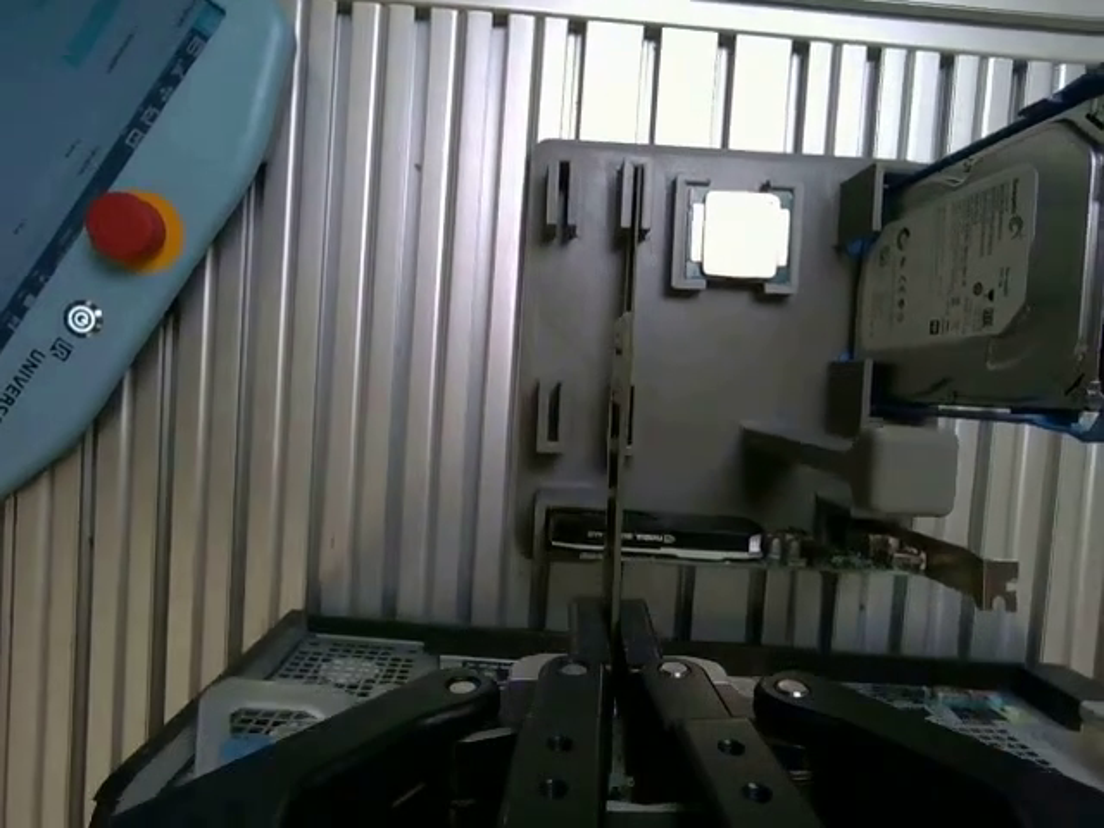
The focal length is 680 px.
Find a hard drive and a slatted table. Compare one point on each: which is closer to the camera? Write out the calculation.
Hard drive: pixel (984, 278), depth ≈ 25.6 cm
Slatted table: pixel (414, 345), depth ≈ 35.5 cm
Depths: 25.6 < 35.5
Closer to the camera: hard drive
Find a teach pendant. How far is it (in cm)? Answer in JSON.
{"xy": [106, 223], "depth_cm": 29.3}
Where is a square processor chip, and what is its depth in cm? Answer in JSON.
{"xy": [747, 235], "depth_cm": 33.8}
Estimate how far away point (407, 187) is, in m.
0.355
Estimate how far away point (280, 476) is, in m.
0.354
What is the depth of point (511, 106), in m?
0.353
